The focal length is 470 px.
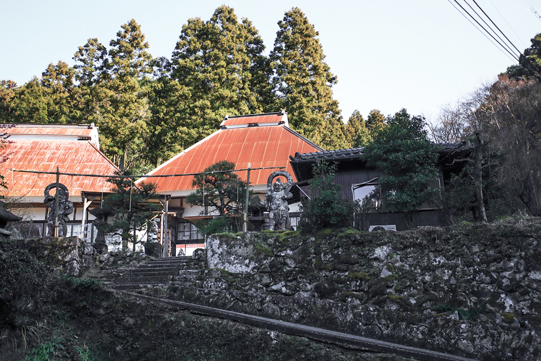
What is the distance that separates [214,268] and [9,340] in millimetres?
4642

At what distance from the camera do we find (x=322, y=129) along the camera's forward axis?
1234 inches

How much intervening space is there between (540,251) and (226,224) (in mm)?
9243

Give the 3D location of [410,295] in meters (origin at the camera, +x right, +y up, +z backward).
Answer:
(2.87, -2.37, -9.63)

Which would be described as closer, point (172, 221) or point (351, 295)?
point (351, 295)

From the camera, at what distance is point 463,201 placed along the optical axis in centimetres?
1252

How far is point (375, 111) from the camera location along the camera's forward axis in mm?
40438

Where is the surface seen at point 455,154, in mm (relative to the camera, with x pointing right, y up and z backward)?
(5599, 801, -14211)

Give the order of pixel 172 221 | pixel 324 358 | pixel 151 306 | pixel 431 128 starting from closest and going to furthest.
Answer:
pixel 324 358 → pixel 151 306 → pixel 172 221 → pixel 431 128

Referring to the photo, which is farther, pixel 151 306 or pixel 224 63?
pixel 224 63

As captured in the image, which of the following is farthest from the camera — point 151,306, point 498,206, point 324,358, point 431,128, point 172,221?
point 431,128

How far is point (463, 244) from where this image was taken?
9.95 meters

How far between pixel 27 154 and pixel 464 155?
21.7 metres

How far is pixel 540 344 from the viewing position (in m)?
8.26

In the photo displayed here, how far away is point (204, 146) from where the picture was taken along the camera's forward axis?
2525 centimetres

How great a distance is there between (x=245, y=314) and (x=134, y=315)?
8.56ft

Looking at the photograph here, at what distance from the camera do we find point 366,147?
13.4 m

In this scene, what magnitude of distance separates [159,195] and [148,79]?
16.2 m

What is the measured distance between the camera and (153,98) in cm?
3325

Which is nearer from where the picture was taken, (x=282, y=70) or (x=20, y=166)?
(x=20, y=166)

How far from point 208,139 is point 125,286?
14.9 metres

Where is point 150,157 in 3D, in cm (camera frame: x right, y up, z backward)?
(-846, 160, -3300)

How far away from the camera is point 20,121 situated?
30.9 meters
